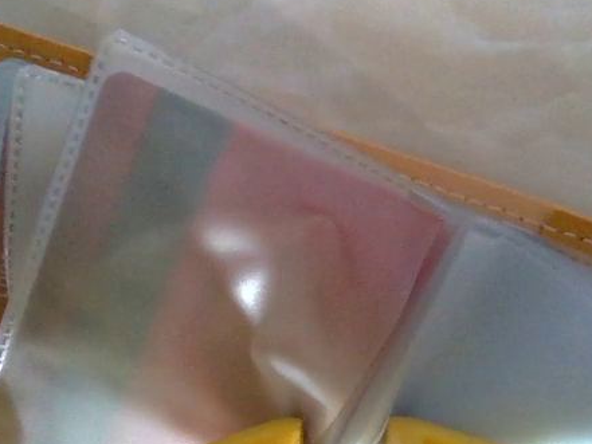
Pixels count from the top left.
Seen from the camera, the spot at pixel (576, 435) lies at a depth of 7 centimetres.
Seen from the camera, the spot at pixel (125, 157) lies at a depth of 8 centimetres.
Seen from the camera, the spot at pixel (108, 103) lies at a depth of 8 centimetres.
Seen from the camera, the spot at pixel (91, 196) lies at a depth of 9 centimetres.
